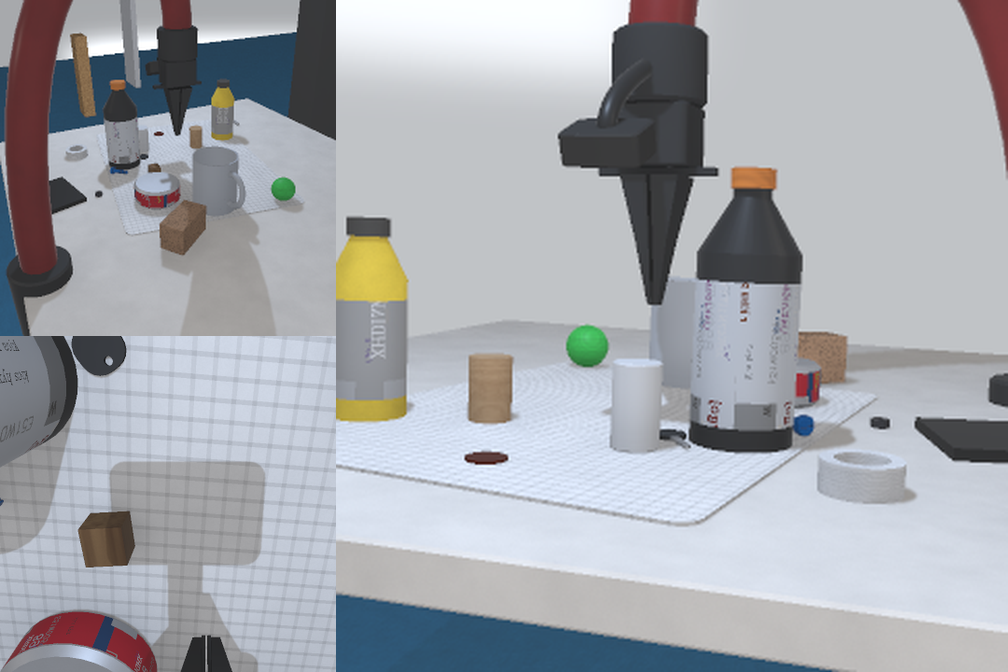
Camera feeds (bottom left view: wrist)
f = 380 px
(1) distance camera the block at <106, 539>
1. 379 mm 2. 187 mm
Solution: 2
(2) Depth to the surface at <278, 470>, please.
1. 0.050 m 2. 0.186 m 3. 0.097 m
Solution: 2
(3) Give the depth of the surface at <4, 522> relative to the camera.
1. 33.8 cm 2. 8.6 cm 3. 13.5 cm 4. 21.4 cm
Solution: 4
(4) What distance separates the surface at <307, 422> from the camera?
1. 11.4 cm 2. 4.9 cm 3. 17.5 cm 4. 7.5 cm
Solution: 3
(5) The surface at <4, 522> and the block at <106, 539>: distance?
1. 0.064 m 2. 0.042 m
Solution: 1
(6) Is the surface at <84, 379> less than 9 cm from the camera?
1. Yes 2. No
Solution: 2
